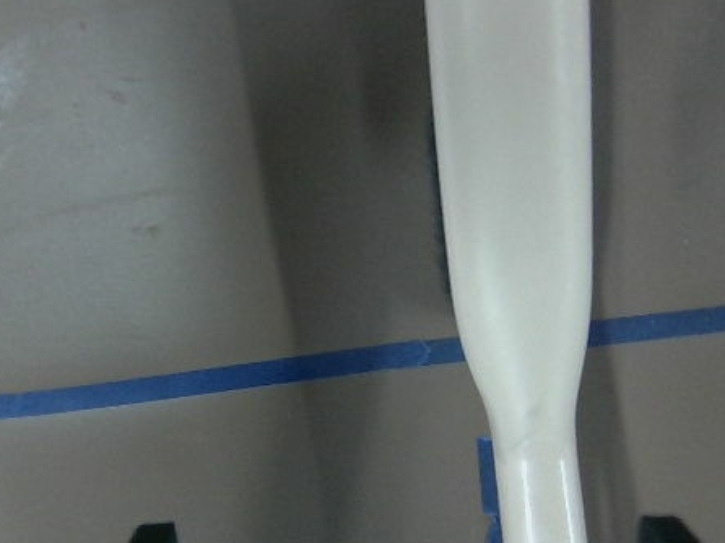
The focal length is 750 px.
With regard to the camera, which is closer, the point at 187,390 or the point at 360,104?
the point at 360,104

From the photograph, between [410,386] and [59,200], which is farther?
[410,386]

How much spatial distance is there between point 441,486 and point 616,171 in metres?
0.132

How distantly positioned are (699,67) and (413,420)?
151 mm

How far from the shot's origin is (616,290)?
260 mm

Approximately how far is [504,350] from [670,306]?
87mm

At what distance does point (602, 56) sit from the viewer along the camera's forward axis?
235mm

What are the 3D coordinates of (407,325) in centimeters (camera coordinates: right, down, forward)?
(1.6, 1.9, 26.5)

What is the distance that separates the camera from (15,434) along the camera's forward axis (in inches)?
11.07

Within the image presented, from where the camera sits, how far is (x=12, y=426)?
28.0 centimetres

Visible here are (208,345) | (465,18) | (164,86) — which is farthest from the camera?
(208,345)

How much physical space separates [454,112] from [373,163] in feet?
0.201

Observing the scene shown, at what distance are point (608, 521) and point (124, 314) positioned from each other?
0.198 m

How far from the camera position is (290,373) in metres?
0.272

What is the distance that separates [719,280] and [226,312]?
0.169 m

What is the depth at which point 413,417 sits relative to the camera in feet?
0.908

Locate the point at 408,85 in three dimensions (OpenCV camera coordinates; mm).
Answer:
(15, -59, 238)

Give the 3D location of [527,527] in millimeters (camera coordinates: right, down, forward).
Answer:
(47, 73, 217)

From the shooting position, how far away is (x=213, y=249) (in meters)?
0.256

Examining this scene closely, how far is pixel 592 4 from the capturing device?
230 millimetres

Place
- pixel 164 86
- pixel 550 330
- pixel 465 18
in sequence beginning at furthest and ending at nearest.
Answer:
pixel 164 86 > pixel 550 330 > pixel 465 18

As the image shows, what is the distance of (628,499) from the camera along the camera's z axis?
28.8 cm

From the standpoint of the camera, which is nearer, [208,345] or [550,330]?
[550,330]
